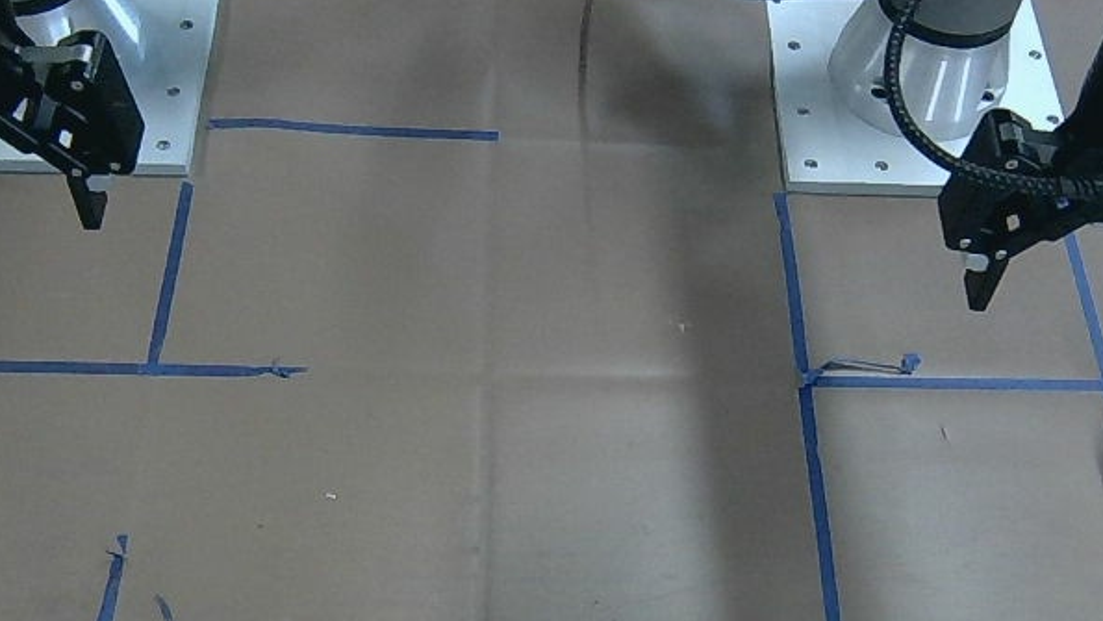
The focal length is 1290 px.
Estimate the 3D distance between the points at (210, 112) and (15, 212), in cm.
17.9
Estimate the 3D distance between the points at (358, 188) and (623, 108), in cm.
23.9
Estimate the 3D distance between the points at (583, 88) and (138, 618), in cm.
58.6
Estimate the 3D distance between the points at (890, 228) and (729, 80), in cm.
20.2
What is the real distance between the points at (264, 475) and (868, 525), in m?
0.435
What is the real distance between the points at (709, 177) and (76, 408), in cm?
53.6
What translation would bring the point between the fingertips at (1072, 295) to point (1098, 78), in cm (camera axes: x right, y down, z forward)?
-3.1, -6.9, -10.9
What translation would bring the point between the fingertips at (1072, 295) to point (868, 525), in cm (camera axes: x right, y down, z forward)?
-2.9, 12.0, 31.0
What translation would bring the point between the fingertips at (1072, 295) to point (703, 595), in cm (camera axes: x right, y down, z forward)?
-15.1, 16.7, 27.5
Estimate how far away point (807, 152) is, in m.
1.083
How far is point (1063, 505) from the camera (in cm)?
94.2
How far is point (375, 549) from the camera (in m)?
0.897
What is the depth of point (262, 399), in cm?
95.2
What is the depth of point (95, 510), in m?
0.901
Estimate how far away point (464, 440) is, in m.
0.943
